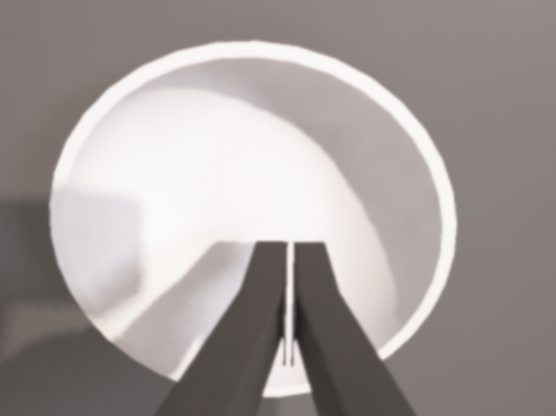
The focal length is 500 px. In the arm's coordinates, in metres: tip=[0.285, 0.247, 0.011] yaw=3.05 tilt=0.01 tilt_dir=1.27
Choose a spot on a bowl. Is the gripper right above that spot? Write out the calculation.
Bowl: at (239, 179)
Going straight down, the gripper lands at: (291, 212)
Offset right in the image ≈ -0.016 m
Offset up in the image ≈ 0.011 m
Image right, in the arm's axes = (cos(yaw), sin(yaw)) = (cos(3.05), sin(3.05)) = (-0.996, 0.091)
Image up, in the arm's axes = (-sin(yaw), cos(yaw)) = (-0.091, -0.996)
Move = offset right × image right + offset up × image up = -0.016 × (-0.996, 0.091) + 0.011 × (-0.091, -0.996) = (0.015, -0.012) m
Goal = tip + move = (0.285, 0.247) + (0.015, -0.012) = (0.300, 0.235) m
Distance to move = √(0.015² + (-0.012)²) = 0.019 m
Lined up (within 0.02 m)? 0.019 < 0.02, so yes
